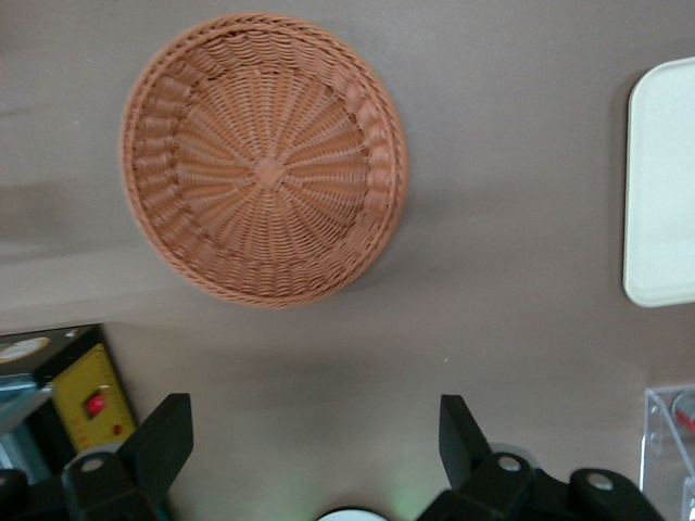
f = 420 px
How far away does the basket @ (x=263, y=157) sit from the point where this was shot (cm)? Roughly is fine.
Approximately 46 cm
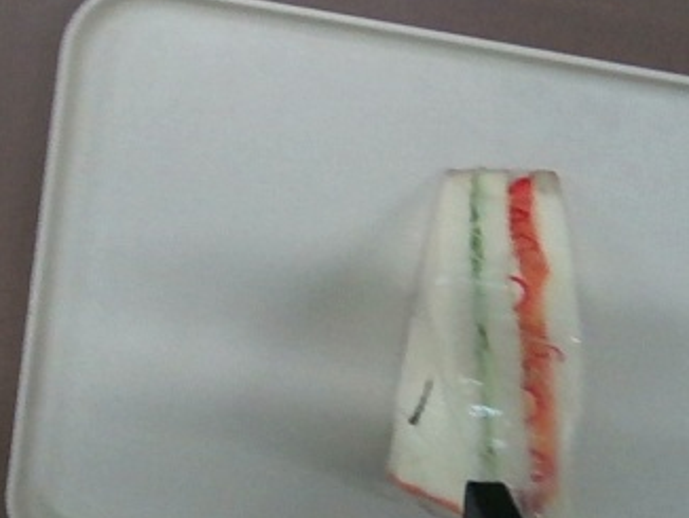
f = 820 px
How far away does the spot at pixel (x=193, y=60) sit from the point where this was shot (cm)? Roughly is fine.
Approximately 34 cm
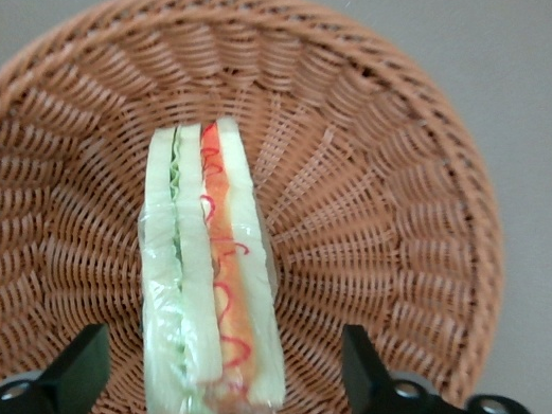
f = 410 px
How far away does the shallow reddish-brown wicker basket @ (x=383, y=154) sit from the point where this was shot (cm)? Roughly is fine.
Approximately 24 cm
